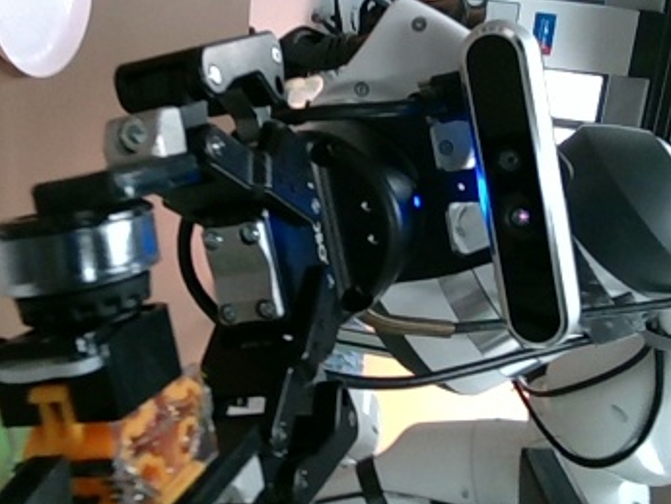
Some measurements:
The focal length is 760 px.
Where along the depth axis is the snack packet at (119, 429), counting from the camera? I need it in centimeters. Return JSON.
Answer: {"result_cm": 13.5}
Where along the depth axis is point (432, 341), counting from the camera? I need it in centimeters. Return JSON.
Answer: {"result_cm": 27.7}
Where along the depth axis is point (310, 308), counting from the camera? I need it in centimeters. Return JSON.
Answer: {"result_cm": 21.8}
Where along the depth axis is point (360, 236), counting from the camera? I need it in centimeters. Return JSON.
Answer: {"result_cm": 23.3}
